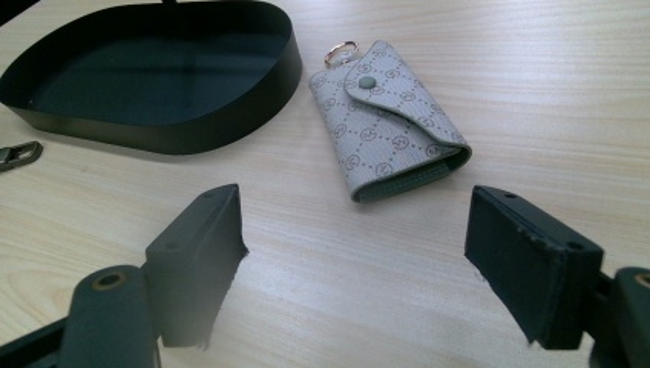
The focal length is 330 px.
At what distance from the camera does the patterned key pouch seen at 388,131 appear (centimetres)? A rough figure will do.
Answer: 18 cm
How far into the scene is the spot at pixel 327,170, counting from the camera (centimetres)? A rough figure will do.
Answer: 20 cm
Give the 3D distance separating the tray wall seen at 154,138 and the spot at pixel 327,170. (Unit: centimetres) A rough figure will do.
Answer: 12 cm
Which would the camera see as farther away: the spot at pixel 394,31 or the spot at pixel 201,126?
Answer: the spot at pixel 394,31
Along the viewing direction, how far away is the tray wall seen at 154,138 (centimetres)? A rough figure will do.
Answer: 23 cm
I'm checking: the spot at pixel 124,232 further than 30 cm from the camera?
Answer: no
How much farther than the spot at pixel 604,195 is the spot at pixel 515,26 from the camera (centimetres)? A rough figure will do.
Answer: 9 cm
